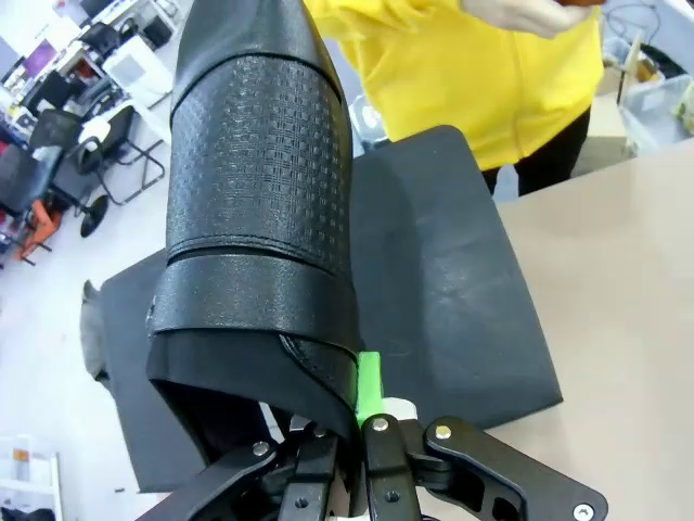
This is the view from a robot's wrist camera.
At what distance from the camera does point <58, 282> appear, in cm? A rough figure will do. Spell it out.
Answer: Two hundred thirty-eight centimetres.
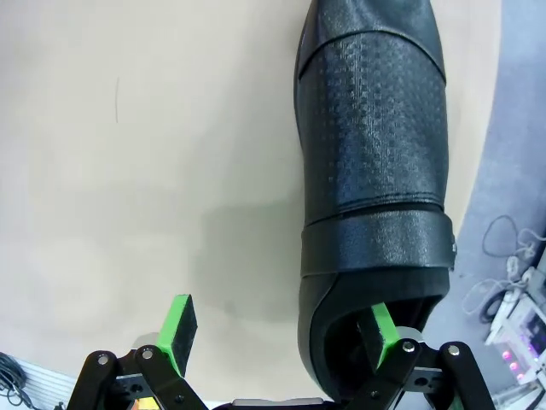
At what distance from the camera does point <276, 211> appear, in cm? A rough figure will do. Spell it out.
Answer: Twenty centimetres.
